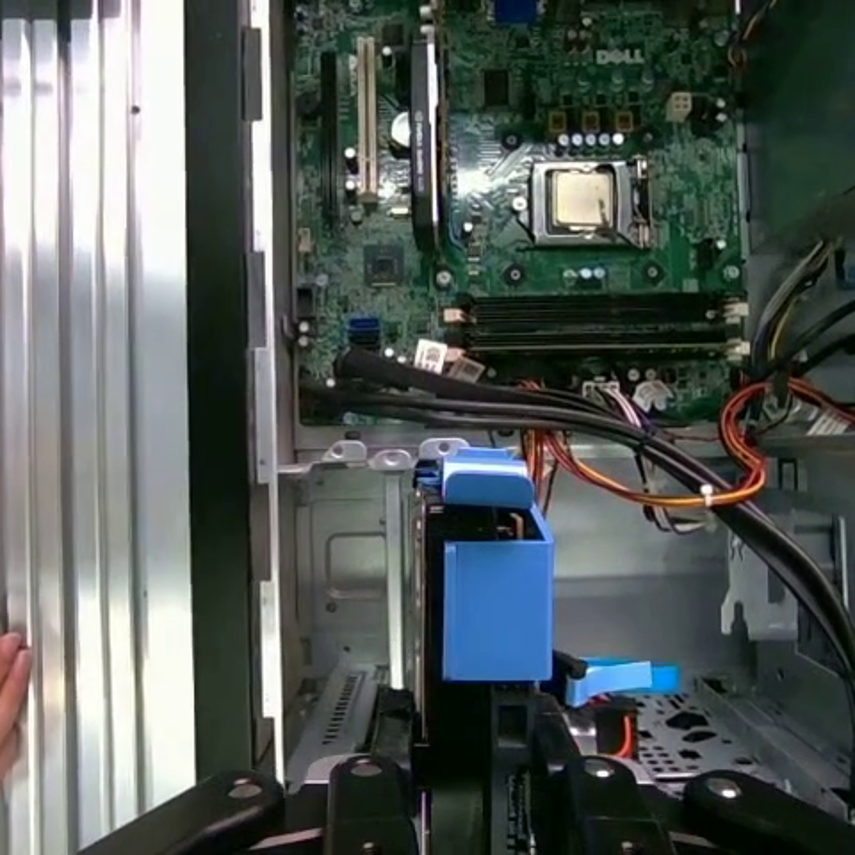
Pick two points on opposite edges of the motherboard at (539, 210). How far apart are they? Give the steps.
True size ≈ 24.2 cm
Edges: (296, 210), (738, 210)
Apparent size = 738 - 296 = 442 px
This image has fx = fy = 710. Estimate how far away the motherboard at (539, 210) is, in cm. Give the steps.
Depth = focal length × true size / apparent size = 710 × 24.2 / 442 = 38.9 cm
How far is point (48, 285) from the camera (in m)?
0.399
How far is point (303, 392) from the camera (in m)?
0.368
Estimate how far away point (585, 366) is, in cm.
36.9
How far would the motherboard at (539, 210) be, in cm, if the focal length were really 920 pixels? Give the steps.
Depth = focal length × true size / apparent size = 920 × 24.2 / 442 = 50.4 cm
